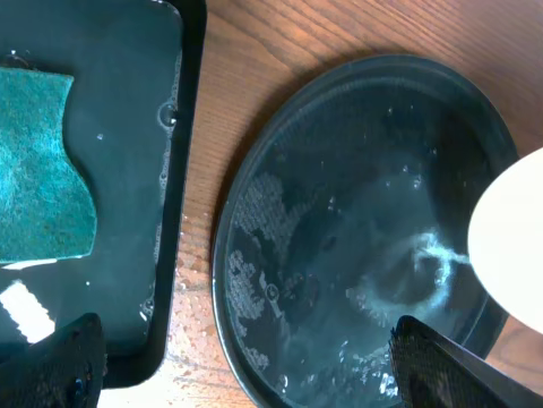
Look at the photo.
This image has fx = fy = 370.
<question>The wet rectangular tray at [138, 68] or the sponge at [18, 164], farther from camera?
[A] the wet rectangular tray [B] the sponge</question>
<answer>A</answer>
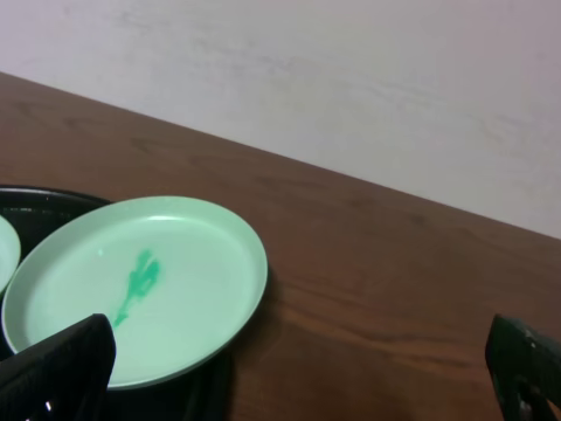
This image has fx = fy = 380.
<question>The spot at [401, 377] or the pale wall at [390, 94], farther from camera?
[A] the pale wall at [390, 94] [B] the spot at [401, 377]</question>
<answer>A</answer>
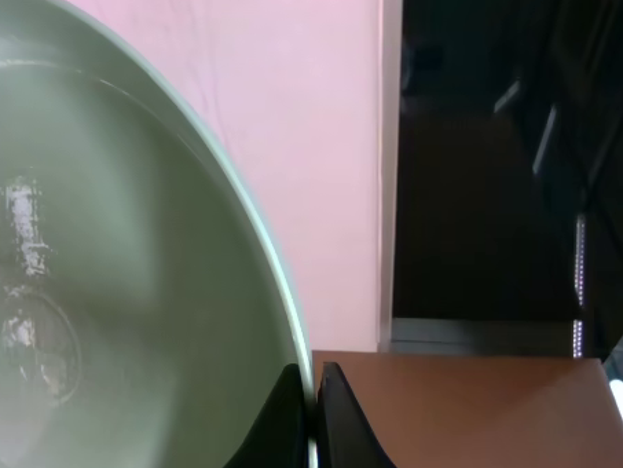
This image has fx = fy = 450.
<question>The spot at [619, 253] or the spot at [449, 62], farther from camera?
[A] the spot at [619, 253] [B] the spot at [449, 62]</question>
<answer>A</answer>
